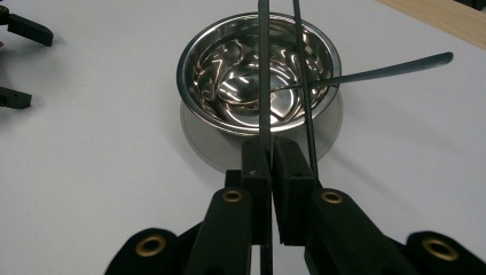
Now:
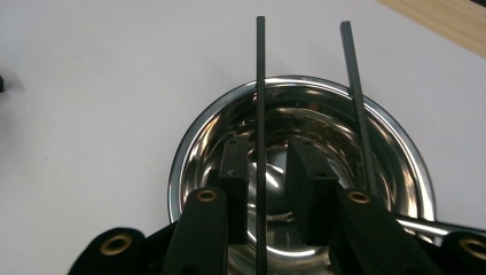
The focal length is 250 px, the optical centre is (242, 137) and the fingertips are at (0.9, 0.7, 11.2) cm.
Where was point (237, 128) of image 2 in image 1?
[221, 50]
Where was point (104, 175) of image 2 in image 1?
[129, 94]
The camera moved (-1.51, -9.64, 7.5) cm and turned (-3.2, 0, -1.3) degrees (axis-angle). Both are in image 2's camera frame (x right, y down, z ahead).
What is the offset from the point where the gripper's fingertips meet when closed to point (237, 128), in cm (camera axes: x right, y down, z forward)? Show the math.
Match in image 1: (221, 50)
Lens distortion: small
Corrected for the turn = (221, 50) rotated by (3.2, 0, 1.3) degrees = (223, 34)
Shift in y = 34 - 128 = -94 px
Pixels from centre = 34 - 137 = -103 px
Depth = (focal length * move down - pixels from centre * move ahead) / shift = (250 * (-9.64) - (-103) * 7.5) / (-94) = (-2410 - (-772.5)) / (-94) = -1637.5 / (-94) = 17.4 cm
Right of the camera = (x - centre x) * depth / focal length = (237 - 242) * 17.4 / 250 = -0.3 cm
Down from the camera = (y - centre y) * depth / focal length = (128 - 137) * 17.4 / 250 = -0.6 cm
Offset = (right, down, depth) - fingertips = (-0.3, -0.6, 17.4) - (0.9, 0.7, 11.2) = (-1.2, -1.3, 6.2) cm
Is that point where the fingertips would close? no
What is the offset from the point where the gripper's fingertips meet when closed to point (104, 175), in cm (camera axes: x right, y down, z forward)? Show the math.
Match in image 1: (129, 94)
Lens distortion: small
Corrected for the turn = (129, 94) rotated by (3.2, 0, 1.3) degrees = (129, 77)
Shift in y = 77 - 175 = -98 px
Pixels from centre = 77 - 137 = -60 px
Depth = (focal length * move down - pixels from centre * move ahead) / shift = (250 * (-9.64) - (-60) * 7.5) / (-98) = (-2410 - (-450)) / (-98) = -1960 / (-98) = 20.0 cm
Right of the camera = (x - centre x) * depth / focal length = (104 - 242) * 20.0 / 250 = -11.0 cm
Down from the camera = (y - centre y) * depth / focal length = (175 - 137) * 20.0 / 250 = 3.0 cm
Offset = (right, down, depth) - fingertips = (-11.0, 3.0, 20.0) - (0.9, 0.7, 11.2) = (-11.9, 2.3, 8.8) cm
Is that point where the fingertips would close? no
